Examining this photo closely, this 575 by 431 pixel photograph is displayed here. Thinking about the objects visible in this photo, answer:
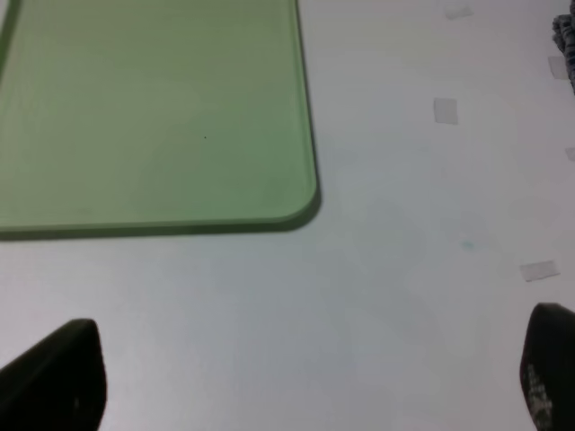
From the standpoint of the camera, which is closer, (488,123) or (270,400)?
(270,400)

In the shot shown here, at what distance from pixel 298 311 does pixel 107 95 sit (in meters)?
0.227

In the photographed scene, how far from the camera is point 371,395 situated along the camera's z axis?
0.987 ft

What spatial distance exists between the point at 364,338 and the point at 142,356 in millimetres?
128

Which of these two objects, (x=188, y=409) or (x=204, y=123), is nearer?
(x=188, y=409)

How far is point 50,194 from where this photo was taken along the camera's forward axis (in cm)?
37.3

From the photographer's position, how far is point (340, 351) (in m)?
0.317

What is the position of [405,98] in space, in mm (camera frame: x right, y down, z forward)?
(95, -90, 437)

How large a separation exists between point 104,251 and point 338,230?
0.502 feet

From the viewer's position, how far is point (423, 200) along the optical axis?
0.384 m

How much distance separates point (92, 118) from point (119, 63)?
6.0 cm

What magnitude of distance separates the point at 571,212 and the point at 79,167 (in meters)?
0.344

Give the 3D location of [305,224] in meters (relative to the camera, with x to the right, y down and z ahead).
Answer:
(0.013, 0.009, 0.371)

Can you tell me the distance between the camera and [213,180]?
38.5cm

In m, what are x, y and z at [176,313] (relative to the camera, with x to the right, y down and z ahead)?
(-0.066, 0.062, 0.329)

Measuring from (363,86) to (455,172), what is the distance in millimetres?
104

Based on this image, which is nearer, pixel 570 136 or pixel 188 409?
pixel 188 409

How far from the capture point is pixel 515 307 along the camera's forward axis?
0.338 meters

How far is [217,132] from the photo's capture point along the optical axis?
1.340ft

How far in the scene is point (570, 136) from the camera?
421 mm

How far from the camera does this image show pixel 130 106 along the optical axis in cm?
41.8
